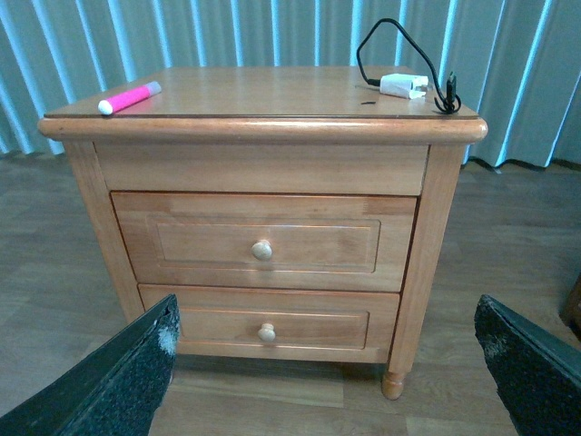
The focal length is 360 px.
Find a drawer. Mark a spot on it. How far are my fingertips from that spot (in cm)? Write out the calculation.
Where the fingertips would meet: at (319, 303), depth ≈ 10.0 cm
Drawer: at (211, 240), depth ≈ 46.9 cm
Ahead = object depth - fingertip depth = 46.9 - 10.0 = 36.9 cm
Right of the fingertips ≈ -11.2 cm
Down from the fingertips ≈ 0.1 cm
Distance = √(ahead² + right² + down²) = √(36.9² + (-11.2)² + 0.1²) = 38.6 cm
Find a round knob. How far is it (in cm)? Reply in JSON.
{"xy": [260, 249], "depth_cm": 45.0}
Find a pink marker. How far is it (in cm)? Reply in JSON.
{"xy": [115, 104], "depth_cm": 40.3}
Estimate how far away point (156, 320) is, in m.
0.085
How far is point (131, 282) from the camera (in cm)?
51.6
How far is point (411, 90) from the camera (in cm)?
42.8
